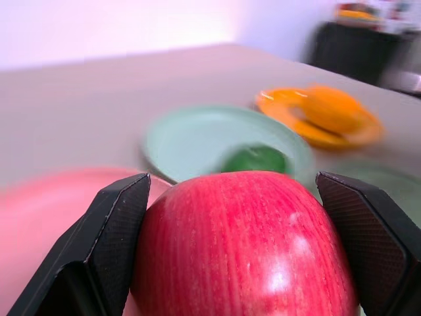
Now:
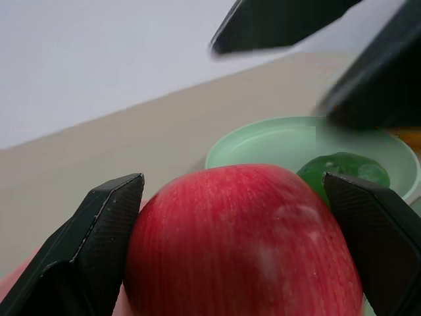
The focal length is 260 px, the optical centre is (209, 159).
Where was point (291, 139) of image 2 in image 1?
[224, 125]
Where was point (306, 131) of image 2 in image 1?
[237, 121]
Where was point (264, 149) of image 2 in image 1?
[201, 132]
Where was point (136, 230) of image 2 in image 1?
on the gripper
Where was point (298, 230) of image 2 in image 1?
on the gripper
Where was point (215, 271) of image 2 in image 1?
moved
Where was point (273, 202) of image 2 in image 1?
on the gripper
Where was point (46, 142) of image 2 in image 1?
out of view
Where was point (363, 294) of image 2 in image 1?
on the gripper
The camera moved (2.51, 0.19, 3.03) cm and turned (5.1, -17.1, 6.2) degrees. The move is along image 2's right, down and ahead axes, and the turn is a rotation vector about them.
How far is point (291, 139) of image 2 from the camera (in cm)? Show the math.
Same point in image 1: (224, 125)
Lens distortion: small
Without the rotation = (224, 125) rotated by (-5.1, 17.1, -6.2) degrees = (302, 141)
Parallax in x = 302 − 291 = 11 px
Pixels from centre = 302 − 209 = 93 px
Depth = (focal length × move right − pixels from centre × move ahead) ÷ parallax = (260 × 2.51 − 93 × 3.03) ÷ 11 = (652.6 − 281.79) ÷ 11 = 370.81 ÷ 11 = 33.7 cm
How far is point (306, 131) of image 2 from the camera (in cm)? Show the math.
Same point in image 1: (237, 121)
Lens distortion: small
Without the rotation = (237, 121) rotated by (-5.1, 17.1, -6.2) degrees = (316, 135)
Parallax in x = 316 − 306 = 10 px
Pixels from centre = 316 − 209 = 107 px
Depth = (focal length × move right − pixels from centre × move ahead) ÷ parallax = (260 × 2.51 − 107 × 3.03) ÷ 10 = (652.6 − 324.21) ÷ 10 = 328.39 ÷ 10 = 32.8 cm
